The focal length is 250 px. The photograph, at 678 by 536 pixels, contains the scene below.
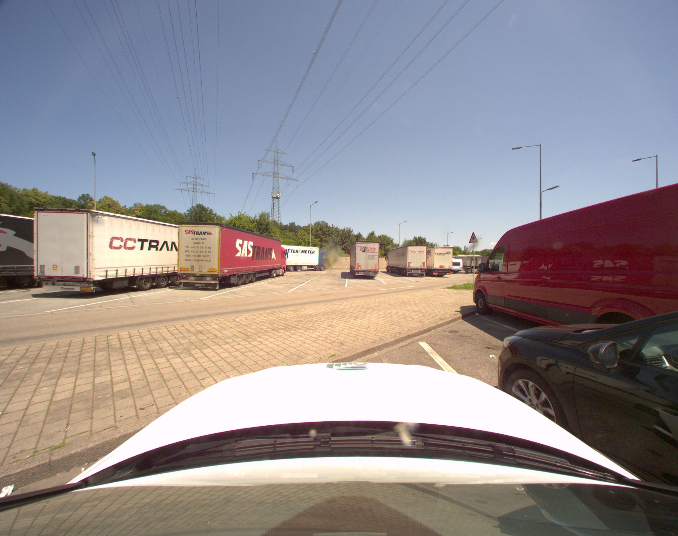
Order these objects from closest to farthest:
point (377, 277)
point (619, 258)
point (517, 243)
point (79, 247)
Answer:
point (619, 258)
point (517, 243)
point (79, 247)
point (377, 277)

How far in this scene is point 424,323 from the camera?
250 inches

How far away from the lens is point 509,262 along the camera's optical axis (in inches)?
257

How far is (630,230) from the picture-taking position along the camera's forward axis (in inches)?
140

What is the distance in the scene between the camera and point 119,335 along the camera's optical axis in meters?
5.05

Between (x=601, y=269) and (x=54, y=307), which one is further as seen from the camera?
(x=54, y=307)

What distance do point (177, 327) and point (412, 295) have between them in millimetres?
9417

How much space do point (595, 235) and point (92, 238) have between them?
17182mm

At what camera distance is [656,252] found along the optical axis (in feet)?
10.6

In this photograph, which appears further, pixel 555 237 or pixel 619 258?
pixel 555 237

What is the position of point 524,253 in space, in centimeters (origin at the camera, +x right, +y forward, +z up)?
(423, 595, 30)

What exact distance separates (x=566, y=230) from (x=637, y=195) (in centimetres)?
123

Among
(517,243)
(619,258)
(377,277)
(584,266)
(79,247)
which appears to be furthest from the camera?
(377,277)

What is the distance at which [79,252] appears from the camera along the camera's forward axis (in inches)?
447

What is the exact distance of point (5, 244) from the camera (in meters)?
13.3

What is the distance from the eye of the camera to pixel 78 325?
6.69m

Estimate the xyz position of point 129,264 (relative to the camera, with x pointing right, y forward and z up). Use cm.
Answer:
(-1139, 1348, 12)

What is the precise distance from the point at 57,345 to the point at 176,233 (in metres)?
11.8

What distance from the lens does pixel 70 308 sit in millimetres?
9523

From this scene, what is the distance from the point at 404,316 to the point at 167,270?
52.3 feet

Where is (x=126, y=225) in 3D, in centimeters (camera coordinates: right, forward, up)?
(-1134, 1323, 208)

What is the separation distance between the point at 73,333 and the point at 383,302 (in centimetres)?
867

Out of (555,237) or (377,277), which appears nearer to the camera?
(555,237)
